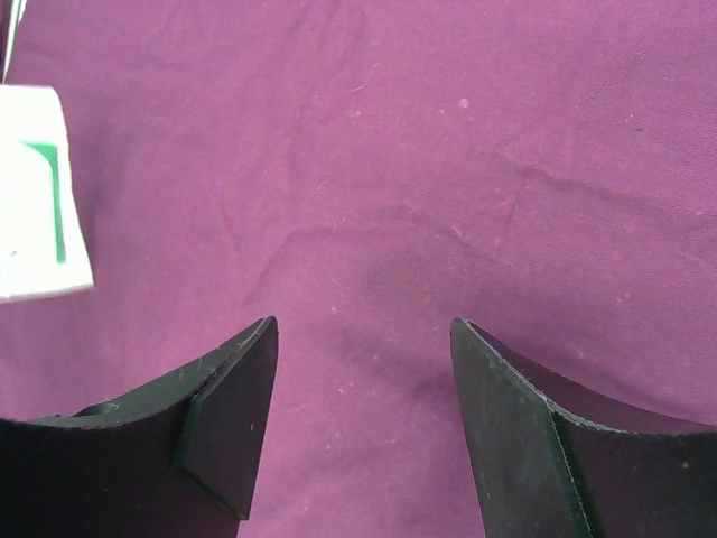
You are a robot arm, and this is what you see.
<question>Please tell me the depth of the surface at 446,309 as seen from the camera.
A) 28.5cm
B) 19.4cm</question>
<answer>B</answer>
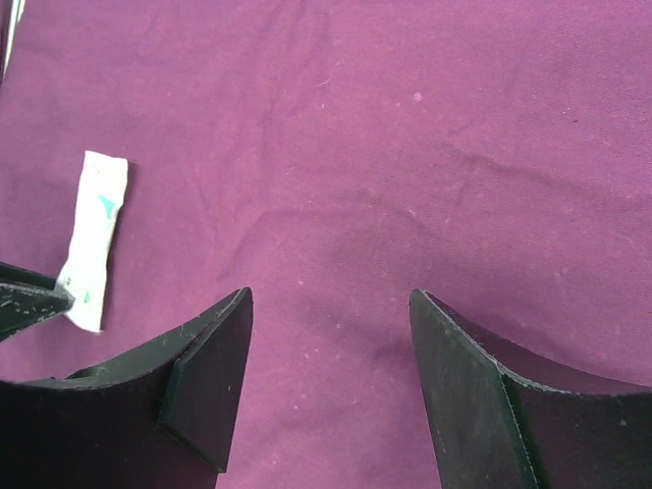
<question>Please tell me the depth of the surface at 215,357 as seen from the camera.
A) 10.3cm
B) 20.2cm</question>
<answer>A</answer>
